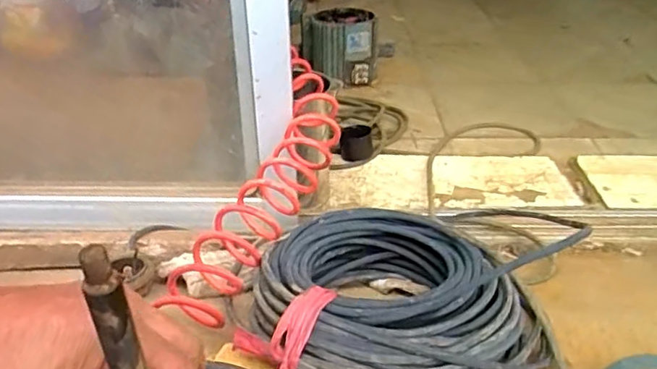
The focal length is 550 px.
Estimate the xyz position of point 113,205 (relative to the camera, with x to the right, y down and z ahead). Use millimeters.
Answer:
(-328, 33, 845)

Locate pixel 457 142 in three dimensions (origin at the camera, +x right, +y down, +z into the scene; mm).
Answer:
(263, -86, 1126)

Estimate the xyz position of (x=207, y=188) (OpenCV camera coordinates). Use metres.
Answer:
(-0.182, 0.006, 0.828)

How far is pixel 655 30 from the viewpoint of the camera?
60.28 inches

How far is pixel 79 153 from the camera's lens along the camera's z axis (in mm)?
836

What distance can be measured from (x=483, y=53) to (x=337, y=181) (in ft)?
2.455

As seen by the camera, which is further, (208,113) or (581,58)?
(581,58)

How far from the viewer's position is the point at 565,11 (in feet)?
5.520

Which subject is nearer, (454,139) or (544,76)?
(454,139)

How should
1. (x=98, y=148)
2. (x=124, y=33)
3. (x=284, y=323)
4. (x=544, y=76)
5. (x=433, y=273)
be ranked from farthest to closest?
(x=544, y=76) → (x=98, y=148) → (x=124, y=33) → (x=433, y=273) → (x=284, y=323)

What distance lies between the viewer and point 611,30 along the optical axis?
5.215 feet

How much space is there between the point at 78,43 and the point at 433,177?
2.037ft

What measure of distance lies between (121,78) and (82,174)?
16.8 centimetres

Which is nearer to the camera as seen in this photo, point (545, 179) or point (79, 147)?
point (79, 147)

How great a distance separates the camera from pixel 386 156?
3.492 ft

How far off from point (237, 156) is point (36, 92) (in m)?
0.310

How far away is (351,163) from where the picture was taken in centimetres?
104.2

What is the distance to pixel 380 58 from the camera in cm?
149.5

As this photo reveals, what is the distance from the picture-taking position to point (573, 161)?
1.051 meters

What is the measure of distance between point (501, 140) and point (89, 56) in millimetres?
776

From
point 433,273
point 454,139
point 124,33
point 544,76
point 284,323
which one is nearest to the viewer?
point 284,323

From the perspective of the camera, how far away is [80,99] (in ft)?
2.646

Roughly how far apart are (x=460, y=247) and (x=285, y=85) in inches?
11.99
